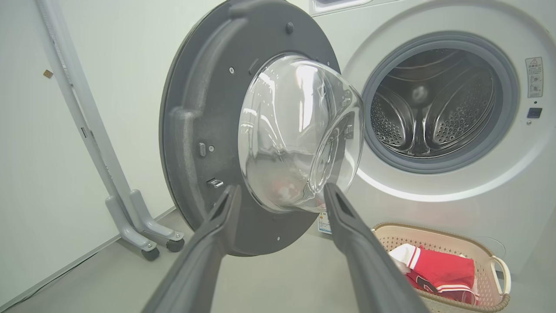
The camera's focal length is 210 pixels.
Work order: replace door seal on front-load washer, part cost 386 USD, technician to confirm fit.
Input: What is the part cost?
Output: 386 USD
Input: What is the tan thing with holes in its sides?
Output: A laundry basket
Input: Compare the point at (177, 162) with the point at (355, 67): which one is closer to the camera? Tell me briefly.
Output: The point at (177, 162).
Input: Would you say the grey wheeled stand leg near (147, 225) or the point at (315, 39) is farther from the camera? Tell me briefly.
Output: The grey wheeled stand leg near (147, 225) is further away.
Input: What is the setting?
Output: It is an indoor space with pale walls and a light grey floor.
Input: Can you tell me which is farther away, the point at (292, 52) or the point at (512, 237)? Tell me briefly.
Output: It's the point at (512, 237).
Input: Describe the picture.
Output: A gripper is in front of the open round door of a white front-loading washing machine, with a basket of red and white fabric on the floor and a wheeled stand to the left.
